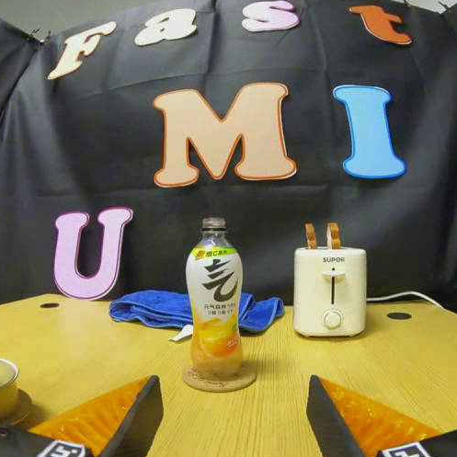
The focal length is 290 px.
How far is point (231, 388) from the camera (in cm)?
26.9
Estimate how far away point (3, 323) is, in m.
0.434
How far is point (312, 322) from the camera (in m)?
0.430
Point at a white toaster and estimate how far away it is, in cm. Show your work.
Location: (329, 291)
Opposite edges: (293, 291), (365, 291)
Size in the image = 365 − 293 = 72 px
Physical size ≈ 11.1 cm
Distance from the camera = focal length × physical size ÷ size in the image = 290 × 11.1 ÷ 72 = 44.7 cm
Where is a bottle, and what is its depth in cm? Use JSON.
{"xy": [215, 304], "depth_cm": 27.8}
